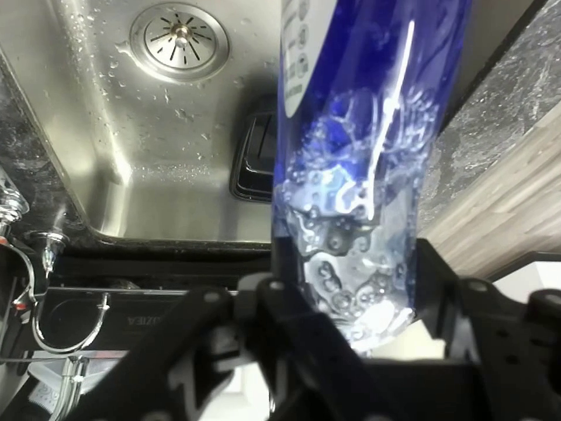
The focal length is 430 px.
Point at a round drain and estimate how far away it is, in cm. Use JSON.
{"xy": [179, 38], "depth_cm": 50.7}
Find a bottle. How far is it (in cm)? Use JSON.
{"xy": [371, 50], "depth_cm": 15.0}
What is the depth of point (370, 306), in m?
0.154
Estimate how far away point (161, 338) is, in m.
0.100
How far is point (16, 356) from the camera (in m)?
0.599
